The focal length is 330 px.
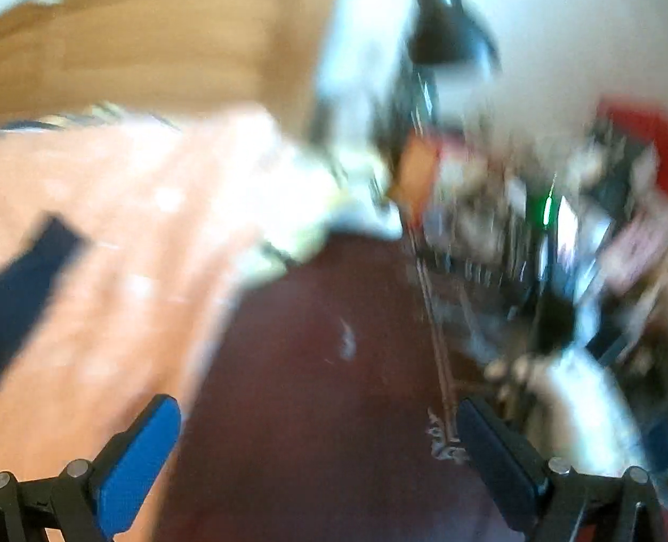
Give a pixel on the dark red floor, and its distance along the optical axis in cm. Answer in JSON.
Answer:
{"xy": [323, 354], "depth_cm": 29.9}

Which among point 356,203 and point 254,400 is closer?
point 254,400

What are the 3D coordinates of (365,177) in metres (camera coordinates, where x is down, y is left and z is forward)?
(-0.157, -0.053, 0.534)

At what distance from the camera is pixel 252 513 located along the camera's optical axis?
0.168 m

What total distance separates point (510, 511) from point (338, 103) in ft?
2.361

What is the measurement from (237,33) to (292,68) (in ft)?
0.520

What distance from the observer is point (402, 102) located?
630mm

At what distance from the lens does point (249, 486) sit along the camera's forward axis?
184mm

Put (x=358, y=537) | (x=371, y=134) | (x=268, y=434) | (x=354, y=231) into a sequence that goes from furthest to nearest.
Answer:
(x=371, y=134) → (x=354, y=231) → (x=268, y=434) → (x=358, y=537)

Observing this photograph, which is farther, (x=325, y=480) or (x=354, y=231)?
(x=354, y=231)

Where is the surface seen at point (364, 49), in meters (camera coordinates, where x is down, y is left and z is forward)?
(-0.477, -0.069, 0.586)

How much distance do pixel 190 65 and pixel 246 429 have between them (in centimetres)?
75.0

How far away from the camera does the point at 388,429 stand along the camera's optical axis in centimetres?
24.6

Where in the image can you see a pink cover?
[110,205]

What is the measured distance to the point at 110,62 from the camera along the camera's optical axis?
1.835ft

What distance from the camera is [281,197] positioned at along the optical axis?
0.410 meters

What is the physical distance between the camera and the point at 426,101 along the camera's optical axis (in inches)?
23.66

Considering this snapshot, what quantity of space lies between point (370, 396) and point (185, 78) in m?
0.751

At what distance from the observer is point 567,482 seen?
50 mm
